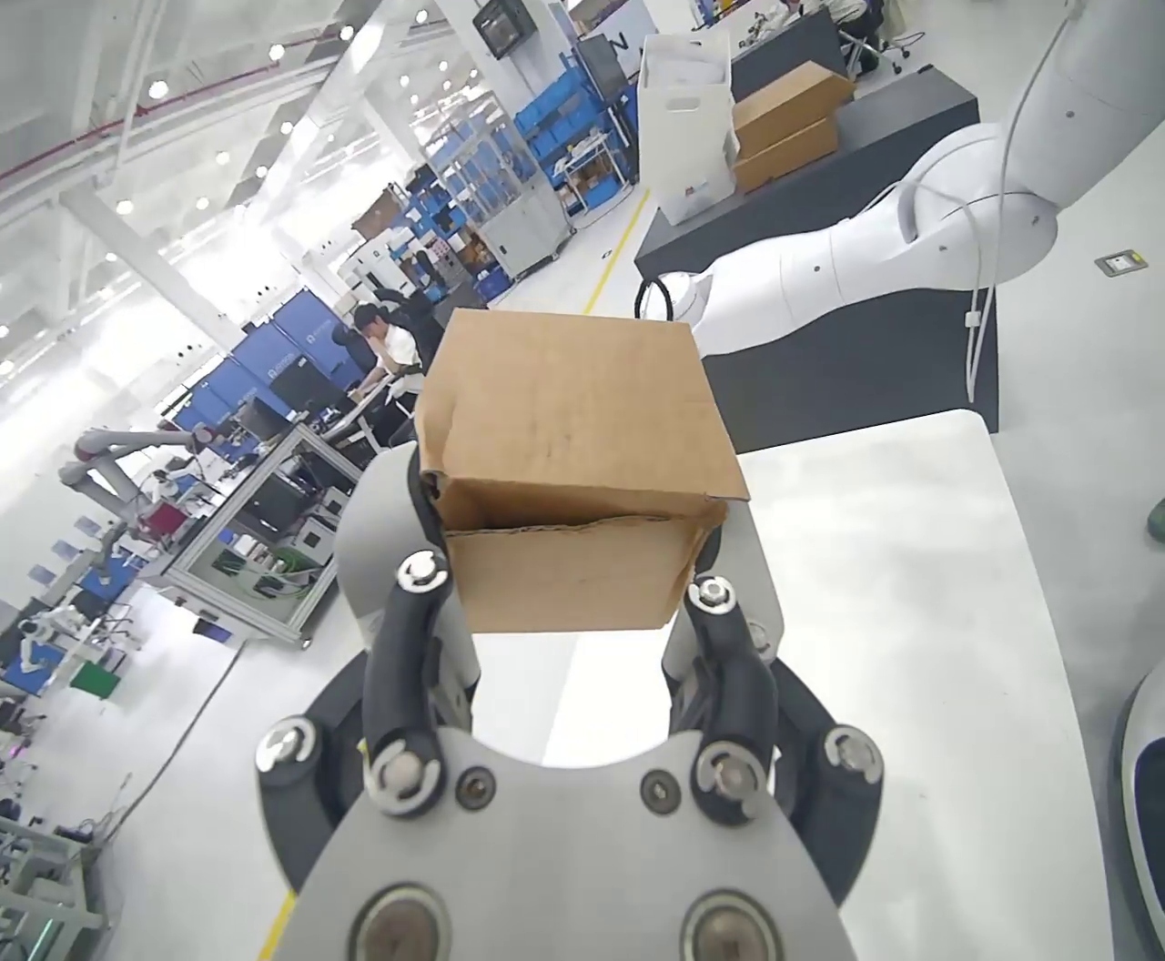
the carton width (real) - 7 cm
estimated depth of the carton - 11 cm
